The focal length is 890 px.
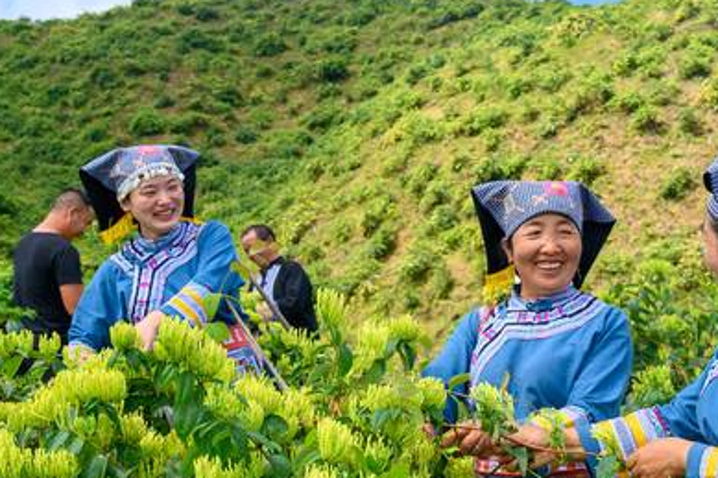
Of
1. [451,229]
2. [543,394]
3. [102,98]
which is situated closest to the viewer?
[543,394]

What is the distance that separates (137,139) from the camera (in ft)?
87.7

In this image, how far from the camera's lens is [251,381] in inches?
60.6

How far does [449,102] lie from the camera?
1862 cm

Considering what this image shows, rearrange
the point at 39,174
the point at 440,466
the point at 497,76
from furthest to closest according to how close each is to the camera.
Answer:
the point at 39,174 > the point at 497,76 > the point at 440,466

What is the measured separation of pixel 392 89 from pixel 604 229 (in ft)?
66.1

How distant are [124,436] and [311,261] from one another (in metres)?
13.9

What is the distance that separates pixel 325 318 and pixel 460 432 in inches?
15.1

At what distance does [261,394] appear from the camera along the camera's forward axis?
1.48 meters

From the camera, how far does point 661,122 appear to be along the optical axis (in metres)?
13.6

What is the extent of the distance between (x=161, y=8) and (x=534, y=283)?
3622 cm

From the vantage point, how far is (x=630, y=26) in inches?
688

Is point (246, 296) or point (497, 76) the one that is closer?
point (246, 296)

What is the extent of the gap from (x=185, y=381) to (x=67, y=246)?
321cm

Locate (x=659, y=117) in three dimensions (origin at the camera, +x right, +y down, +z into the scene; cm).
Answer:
(464, -187, 1373)

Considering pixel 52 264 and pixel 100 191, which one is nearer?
pixel 100 191

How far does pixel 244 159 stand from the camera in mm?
25219

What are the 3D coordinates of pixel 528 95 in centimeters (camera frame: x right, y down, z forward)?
(319, -268, 1680)

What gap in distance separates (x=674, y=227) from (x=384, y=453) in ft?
35.3

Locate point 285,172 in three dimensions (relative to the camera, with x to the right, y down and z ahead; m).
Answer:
(-1.80, -1.61, 22.03)

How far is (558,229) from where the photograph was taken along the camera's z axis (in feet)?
8.80

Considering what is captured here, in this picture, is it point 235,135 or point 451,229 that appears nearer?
point 451,229

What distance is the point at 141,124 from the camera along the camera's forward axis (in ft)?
89.1
